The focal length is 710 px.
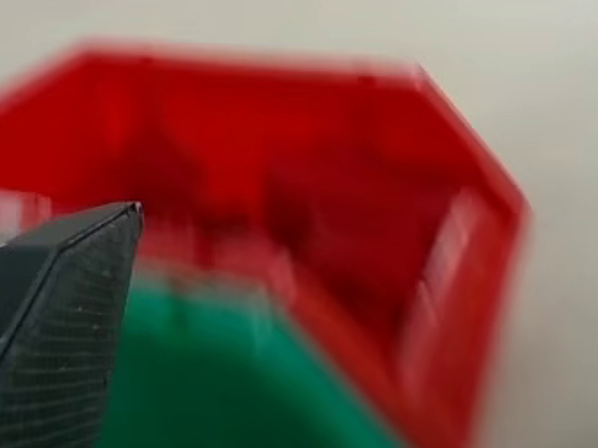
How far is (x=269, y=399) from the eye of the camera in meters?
0.134

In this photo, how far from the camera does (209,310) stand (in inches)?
5.33

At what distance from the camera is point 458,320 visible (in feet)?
0.627

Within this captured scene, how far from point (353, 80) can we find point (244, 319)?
0.429 ft

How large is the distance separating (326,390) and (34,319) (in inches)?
2.90

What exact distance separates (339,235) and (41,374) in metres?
0.175

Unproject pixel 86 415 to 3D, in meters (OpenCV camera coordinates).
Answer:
(-0.024, 0.021, 0.081)

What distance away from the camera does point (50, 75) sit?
27.3 cm

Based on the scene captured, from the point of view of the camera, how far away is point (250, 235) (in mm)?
266

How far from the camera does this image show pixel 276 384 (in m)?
0.132

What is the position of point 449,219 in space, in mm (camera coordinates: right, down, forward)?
(48, -2, 225)

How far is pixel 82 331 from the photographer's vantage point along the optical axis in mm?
81

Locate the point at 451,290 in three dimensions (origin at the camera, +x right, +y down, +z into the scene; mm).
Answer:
(42, 18, 195)

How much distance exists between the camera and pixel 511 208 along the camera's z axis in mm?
231

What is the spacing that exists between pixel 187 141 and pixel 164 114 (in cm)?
1.4

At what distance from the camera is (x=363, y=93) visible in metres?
0.240

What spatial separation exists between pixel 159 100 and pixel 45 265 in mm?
213
